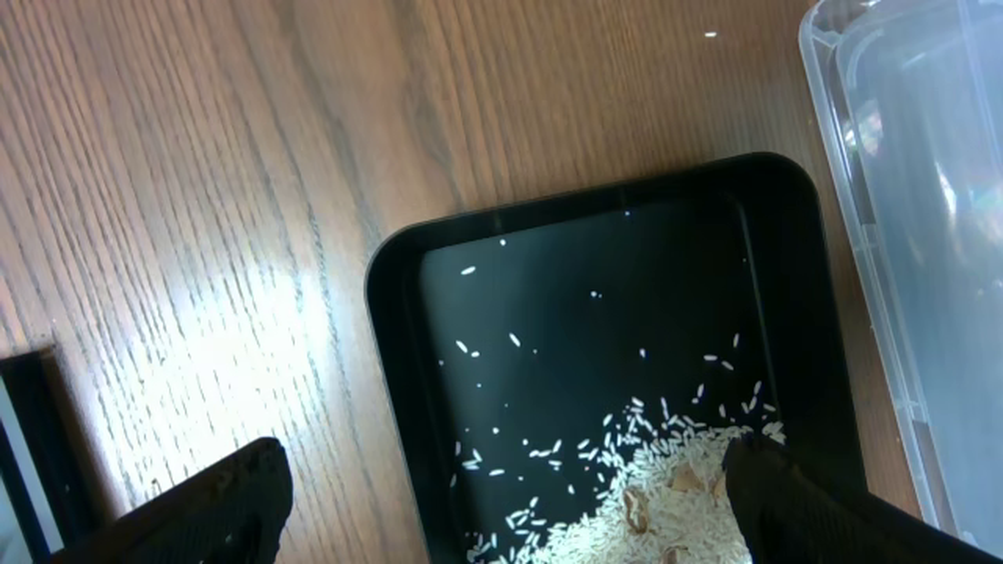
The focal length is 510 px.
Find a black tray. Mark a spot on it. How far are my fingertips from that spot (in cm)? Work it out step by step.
Where the fingertips would meet: at (500, 463), depth ≈ 9.5 cm
Black tray: at (695, 243), depth ≈ 24.5 cm
Forward = object depth - fingertip depth = 24.5 - 9.5 = 15.0 cm
Right of the fingertips ≈ 9.2 cm
Down from the fingertips ≈ -5.3 cm
Straight-line distance = √(forward² + right² + down²) = √(15.0² + 9.2² + (-5.3)²) = 18.4 cm
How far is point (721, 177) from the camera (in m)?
0.228
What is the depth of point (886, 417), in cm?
26.3
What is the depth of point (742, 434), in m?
0.253
